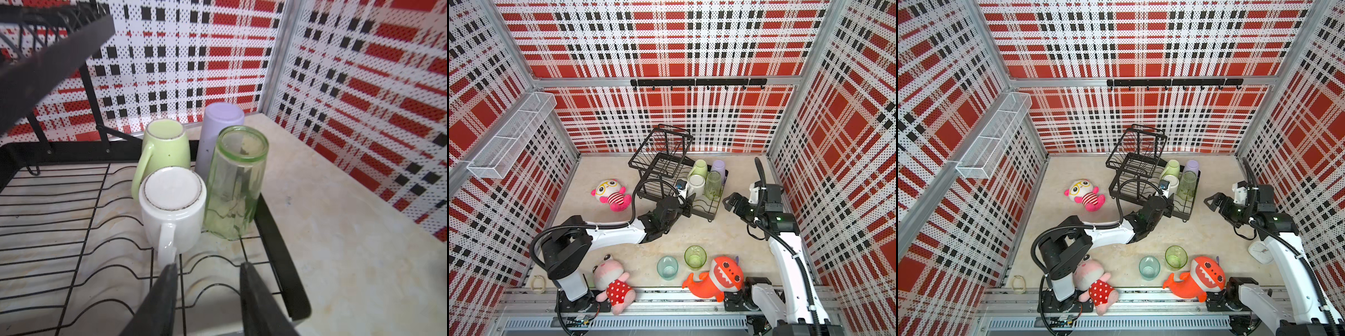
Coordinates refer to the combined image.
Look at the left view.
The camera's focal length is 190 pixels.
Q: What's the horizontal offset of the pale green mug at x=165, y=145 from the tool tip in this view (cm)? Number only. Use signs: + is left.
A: 5.8
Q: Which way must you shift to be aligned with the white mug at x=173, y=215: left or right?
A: left
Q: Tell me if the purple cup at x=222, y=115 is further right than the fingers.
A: yes
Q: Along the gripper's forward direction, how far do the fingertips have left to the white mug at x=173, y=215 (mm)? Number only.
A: 99
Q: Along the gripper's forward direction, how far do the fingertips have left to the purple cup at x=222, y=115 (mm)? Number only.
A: 216
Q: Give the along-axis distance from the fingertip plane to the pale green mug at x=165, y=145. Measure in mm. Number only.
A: 187
